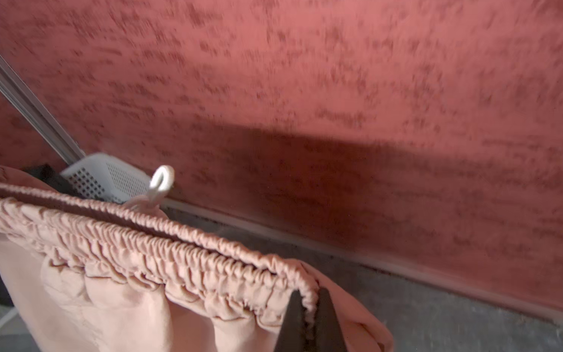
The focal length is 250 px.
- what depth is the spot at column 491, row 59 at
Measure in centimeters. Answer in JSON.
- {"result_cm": 22.3}
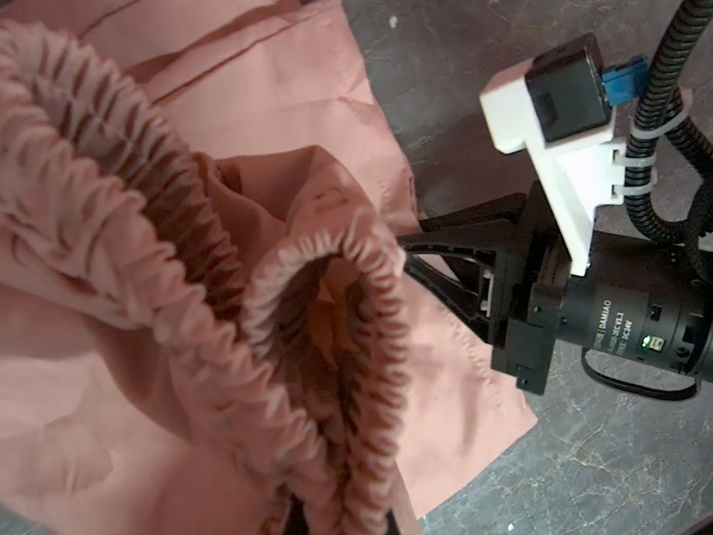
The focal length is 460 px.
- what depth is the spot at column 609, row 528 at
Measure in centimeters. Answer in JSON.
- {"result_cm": 39.0}
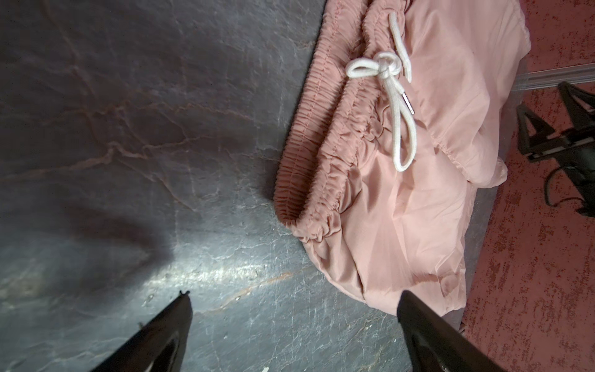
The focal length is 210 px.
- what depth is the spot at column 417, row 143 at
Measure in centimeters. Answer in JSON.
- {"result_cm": 16.6}
